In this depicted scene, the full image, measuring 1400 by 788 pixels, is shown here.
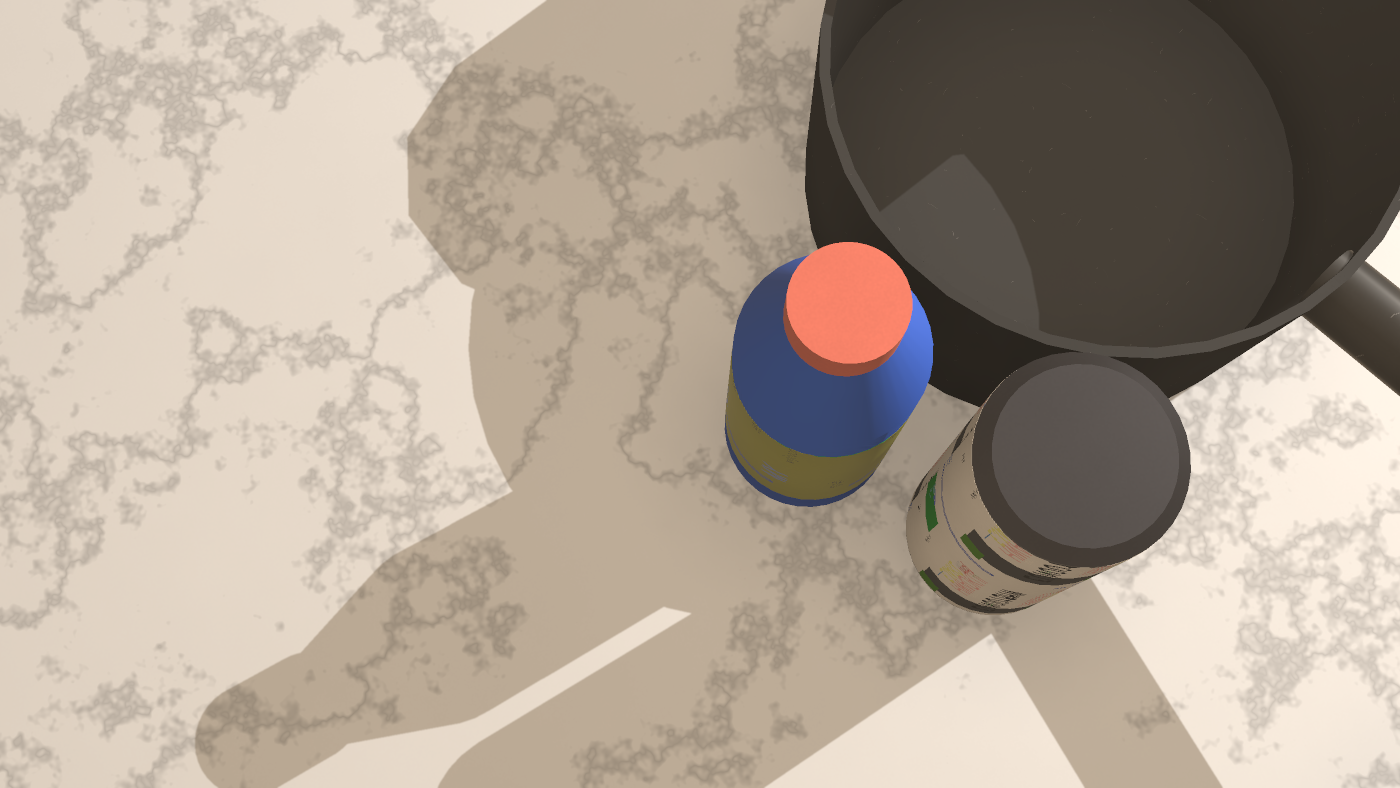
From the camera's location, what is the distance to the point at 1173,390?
1.697ft

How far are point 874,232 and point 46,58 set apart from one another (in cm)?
29.6

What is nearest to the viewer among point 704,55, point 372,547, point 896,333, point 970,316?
point 896,333

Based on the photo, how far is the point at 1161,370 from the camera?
0.467m

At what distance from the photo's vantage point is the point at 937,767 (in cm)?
51.6

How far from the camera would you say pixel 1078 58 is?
564mm

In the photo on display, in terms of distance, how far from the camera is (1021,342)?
1.493 ft

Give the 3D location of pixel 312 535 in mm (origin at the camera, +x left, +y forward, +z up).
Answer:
(123, 530, -45)

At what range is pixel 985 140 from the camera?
21.93 inches

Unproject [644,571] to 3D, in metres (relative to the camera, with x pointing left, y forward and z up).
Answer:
(0.018, 0.529, -0.056)

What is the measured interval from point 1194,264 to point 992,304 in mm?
68

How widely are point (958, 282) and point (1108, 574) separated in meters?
0.105

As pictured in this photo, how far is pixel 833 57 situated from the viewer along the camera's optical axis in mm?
528

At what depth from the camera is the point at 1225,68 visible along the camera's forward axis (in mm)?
563

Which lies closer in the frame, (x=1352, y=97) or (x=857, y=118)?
(x=1352, y=97)

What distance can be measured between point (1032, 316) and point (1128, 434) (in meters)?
0.145
